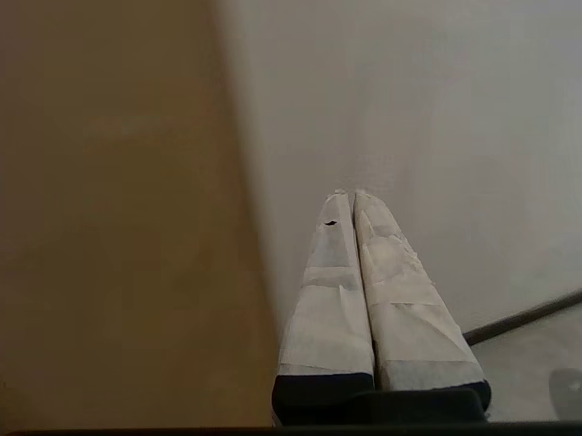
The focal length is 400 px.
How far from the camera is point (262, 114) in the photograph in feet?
1.403

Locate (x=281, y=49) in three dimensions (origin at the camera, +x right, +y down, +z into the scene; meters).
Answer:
(-0.009, -0.171, 0.404)

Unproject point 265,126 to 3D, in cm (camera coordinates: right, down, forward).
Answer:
(-2.7, -10.1, 43.7)

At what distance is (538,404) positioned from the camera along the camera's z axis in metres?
0.715

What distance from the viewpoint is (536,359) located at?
2.564 ft

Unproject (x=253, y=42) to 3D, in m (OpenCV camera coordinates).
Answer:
(-0.037, -0.173, 0.393)

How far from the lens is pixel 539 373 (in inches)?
29.86

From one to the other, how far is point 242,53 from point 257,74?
0.081 ft

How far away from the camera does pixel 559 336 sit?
32.04 inches

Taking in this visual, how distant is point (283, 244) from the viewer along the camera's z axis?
0.509m

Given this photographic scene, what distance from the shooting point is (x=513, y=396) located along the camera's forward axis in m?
0.729

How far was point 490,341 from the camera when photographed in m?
0.823

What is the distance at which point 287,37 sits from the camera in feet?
1.308

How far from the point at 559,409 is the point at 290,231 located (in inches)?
25.40

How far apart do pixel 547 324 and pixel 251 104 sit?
0.828 meters
